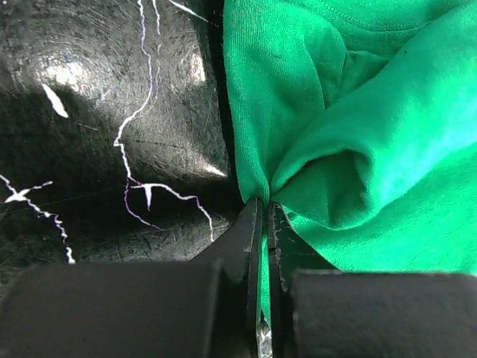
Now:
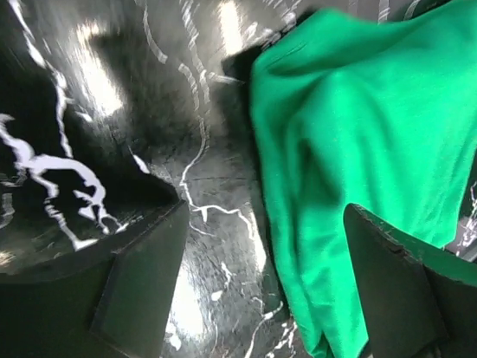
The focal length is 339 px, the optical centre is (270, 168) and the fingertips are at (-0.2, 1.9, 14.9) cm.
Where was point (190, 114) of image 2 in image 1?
[133, 45]
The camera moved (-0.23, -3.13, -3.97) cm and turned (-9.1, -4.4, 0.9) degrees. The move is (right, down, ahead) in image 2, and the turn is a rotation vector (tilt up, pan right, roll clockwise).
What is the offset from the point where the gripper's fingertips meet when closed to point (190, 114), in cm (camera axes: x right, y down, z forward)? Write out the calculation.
In image 1: (133, 45)
Lens distortion: small
Corrected for the turn = (133, 45) rotated by (9.1, 4.4, -0.9) degrees = (151, -13)
Shift in y = -13 - 114 = -127 px
Pixels from centre = -13 - 168 = -181 px
Depth = (focal length * move down - pixels from centre * move ahead) / shift = (339 * (-3.13) - (-181) * (-3.97)) / (-127) = (-1061.07 - 718.57) / (-127) = -1779.64 / (-127) = 14.0 cm
Right of the camera = (x - centre x) * depth / focal length = (190 - 270) * 14.0 / 339 = -3.3 cm
Down from the camera = (y - centre y) * depth / focal length = (114 - 168) * 14.0 / 339 = -2.2 cm
From the fingertips = (right, down, depth) - fingertips = (-3.3, -2.2, 14.0) - (-0.2, 1.9, 14.9) = (-3.1, -4.1, -0.9) cm
Between the fingers? no
